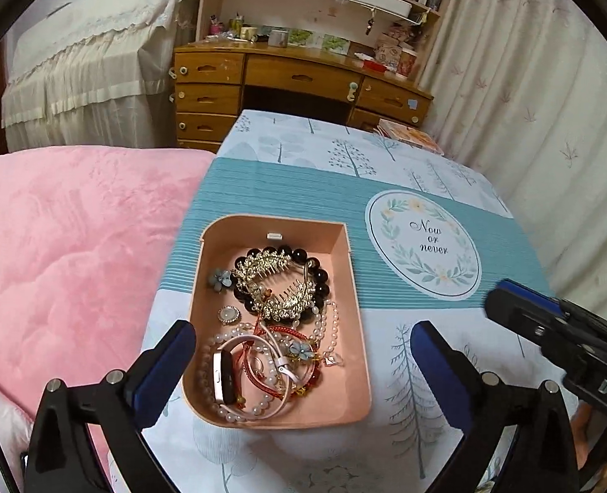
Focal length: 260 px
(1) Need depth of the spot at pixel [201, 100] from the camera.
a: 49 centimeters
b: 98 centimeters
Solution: b
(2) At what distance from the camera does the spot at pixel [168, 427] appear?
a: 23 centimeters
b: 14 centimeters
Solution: b
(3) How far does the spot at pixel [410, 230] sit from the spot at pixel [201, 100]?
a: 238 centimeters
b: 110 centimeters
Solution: b
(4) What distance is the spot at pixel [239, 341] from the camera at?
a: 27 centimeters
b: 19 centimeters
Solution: b
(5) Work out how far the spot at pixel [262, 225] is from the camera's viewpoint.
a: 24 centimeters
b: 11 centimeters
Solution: a
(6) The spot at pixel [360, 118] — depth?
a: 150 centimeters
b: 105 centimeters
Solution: b
